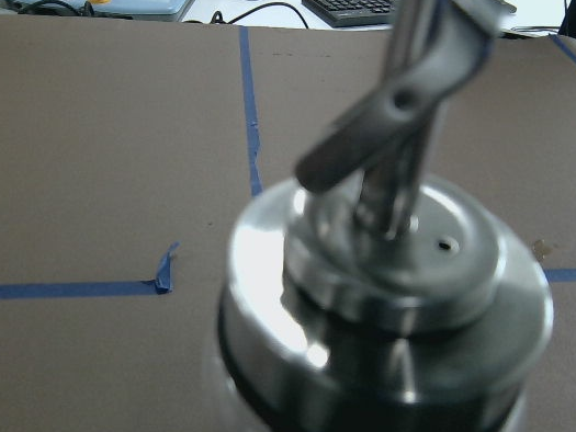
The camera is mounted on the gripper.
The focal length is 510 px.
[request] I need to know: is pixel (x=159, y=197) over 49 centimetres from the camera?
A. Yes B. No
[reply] B
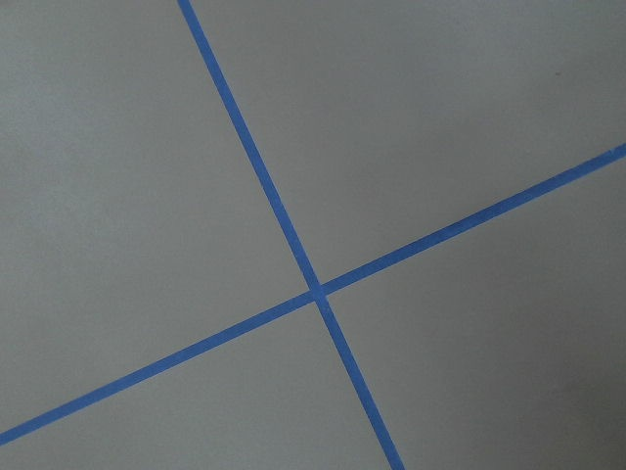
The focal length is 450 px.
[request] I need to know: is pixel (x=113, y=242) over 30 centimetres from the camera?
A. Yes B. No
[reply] A
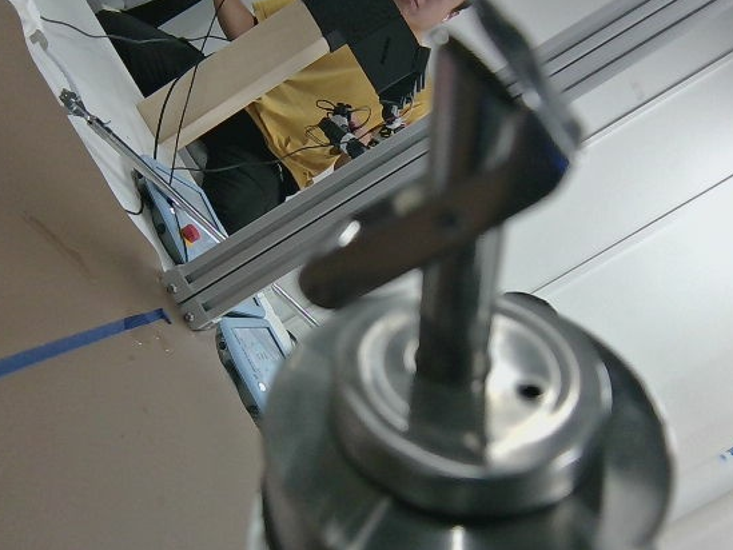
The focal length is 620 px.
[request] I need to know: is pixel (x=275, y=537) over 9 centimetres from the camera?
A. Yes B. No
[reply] A
